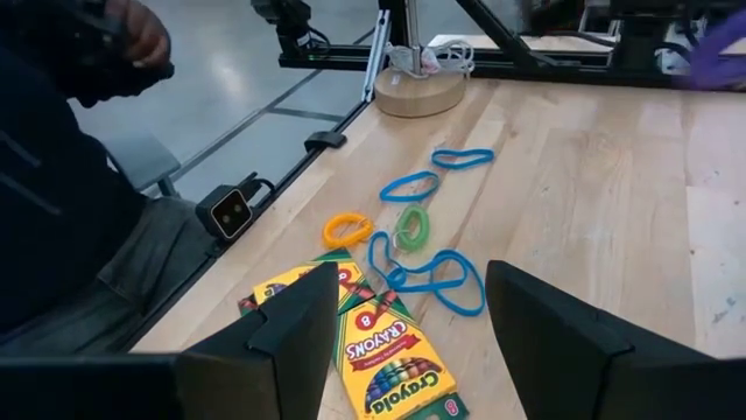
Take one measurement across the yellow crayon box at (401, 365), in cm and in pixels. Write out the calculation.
Actual size ≈ 7.1 cm
Opposite edges: (347, 390), (434, 351)
Apparent size = sqrt((434 - 347)^2 + (390 - 351)^2) = 95 px
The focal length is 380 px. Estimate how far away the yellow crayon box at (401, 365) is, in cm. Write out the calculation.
Distance = focal length * actual size / apparent size = 380 * 7.1 / 95 = 28.4 cm
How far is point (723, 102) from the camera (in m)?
0.468
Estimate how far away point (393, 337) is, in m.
0.298
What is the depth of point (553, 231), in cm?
36.3
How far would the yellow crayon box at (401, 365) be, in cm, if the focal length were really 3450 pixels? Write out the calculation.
Distance = focal length * actual size / apparent size = 3450 * 7.1 / 95 = 257.8 cm
